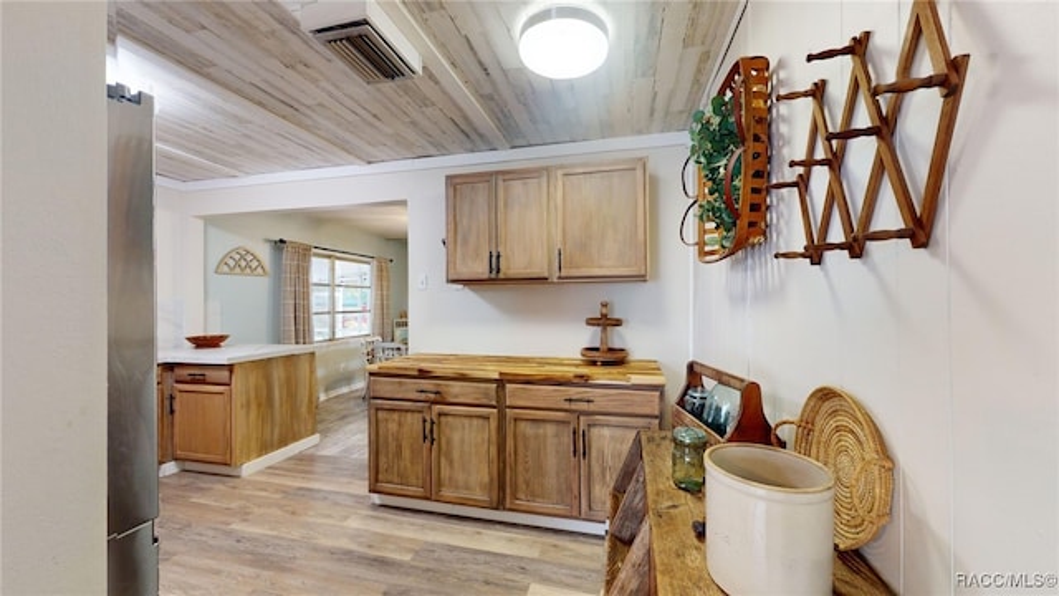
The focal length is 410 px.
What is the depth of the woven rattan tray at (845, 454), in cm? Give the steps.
Opposite edges: (805, 400), (882, 528)
Physical size ≈ 28.9 cm
Size in pixels = √((882 − 805)² + (528 − 400)²) = 149 px
Depth = focal length × physical size ÷ size in pixels = 410 × 28.9 ÷ 149 = 79.5 cm
